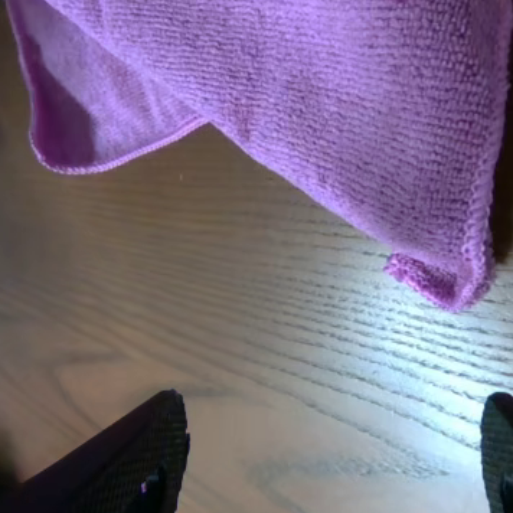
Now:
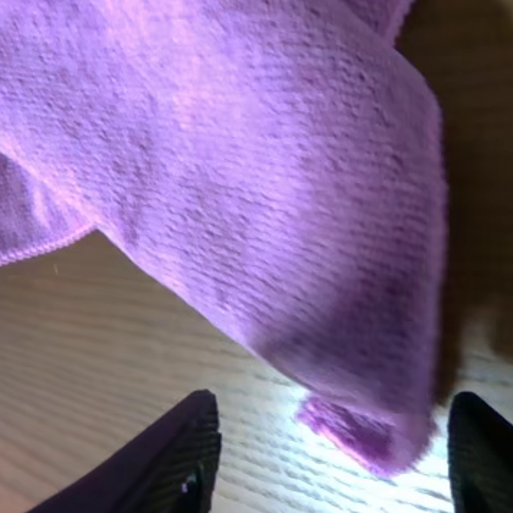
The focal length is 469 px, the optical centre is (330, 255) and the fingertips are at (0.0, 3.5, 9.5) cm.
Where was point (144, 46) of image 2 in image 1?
out of view
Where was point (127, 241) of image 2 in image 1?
[241, 135]
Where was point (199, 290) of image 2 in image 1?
[302, 173]
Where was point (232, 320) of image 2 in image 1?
[330, 196]
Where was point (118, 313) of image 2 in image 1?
[238, 209]
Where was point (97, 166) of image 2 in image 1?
[213, 72]
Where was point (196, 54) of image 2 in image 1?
out of view
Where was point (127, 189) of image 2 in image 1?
[240, 91]
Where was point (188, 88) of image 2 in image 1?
[292, 3]
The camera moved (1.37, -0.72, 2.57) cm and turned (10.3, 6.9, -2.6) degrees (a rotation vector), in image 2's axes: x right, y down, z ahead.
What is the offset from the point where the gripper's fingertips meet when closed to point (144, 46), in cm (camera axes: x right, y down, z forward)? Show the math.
In image 1: out of view, so can't triangulate
Depth ≈ 12.0 cm
Right of the camera = (x - centre x) * depth / focal length = (144 - 330) * 12.0 / 469 = -4.8 cm
Down from the camera = (y - centre y) * depth / focal length = (46 - 255) * 12.0 / 469 = -5.3 cm
From the fingertips = (right, down, depth) - fingertips = (-4.8, -5.3, 12.0) - (0.0, 3.5, 9.5) = (-4.8, -8.8, 2.5) cm
Between the fingers? no
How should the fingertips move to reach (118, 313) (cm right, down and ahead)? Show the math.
In image 1: (238, 209)
Lens distortion: small
With the camera's turn undone = (238, 209) rotated by (-10.3, -6.9, 2.6) degrees = (178, 288)
Parallax in x = 178 - 118 = 60 px
Pixels from centre = 178 - 330 = -152 px
Depth = (focal length * move right - pixels from centre * move ahead) / parallax = (469 * 1.37 - (-152) * 2.57) / 60 = (642.53 - (-390.64)) / 60 = 1033.17 / 60 = 17.2 cm
Right of the camera = (x - centre x) * depth / focal length = (118 - 330) * 17.2 / 469 = -7.8 cm
Down from the camera = (y - centre y) * depth / focal length = (313 - 255) * 17.2 / 469 = 2.1 cm
From the fingertips = (right, down, depth) - fingertips = (-7.8, 2.1, 17.2) - (0.0, 3.5, 9.5) = (-7.8, -1.4, 7.7) cm
Between the fingers? no
